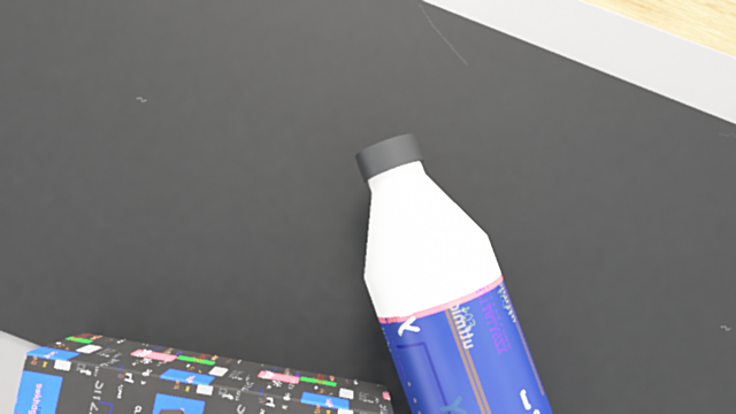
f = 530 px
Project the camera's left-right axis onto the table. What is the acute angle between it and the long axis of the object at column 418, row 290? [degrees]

70

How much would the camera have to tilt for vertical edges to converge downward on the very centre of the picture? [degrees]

4

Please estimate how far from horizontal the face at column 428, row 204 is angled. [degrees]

33

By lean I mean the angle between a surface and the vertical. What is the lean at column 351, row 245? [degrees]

90

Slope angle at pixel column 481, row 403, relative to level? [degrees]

4

